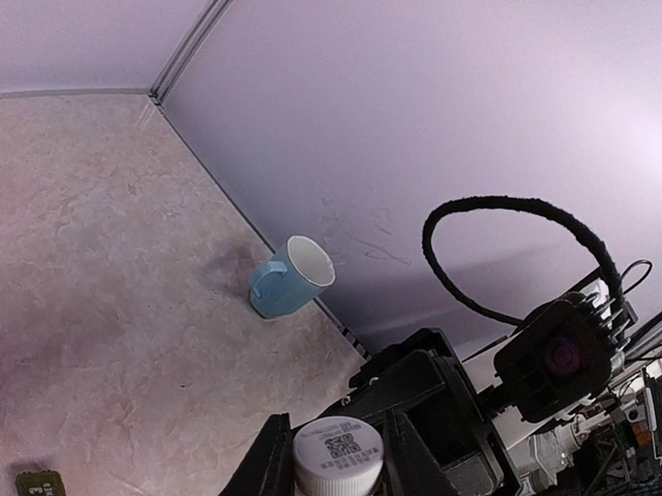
[request] What depth does the camera see the pale blue mug at? Use mm. A rough figure will do.
[reply] 451mm.
[request] From end to end, how long is the pale blue mug? Use mm. A rough figure will do.
[reply] 128mm.
[request] How long would a straight line from the pale blue mug at <300, 279> to the white cap at <338, 450> be? Use mm. A rough figure will do.
[reply] 373mm.
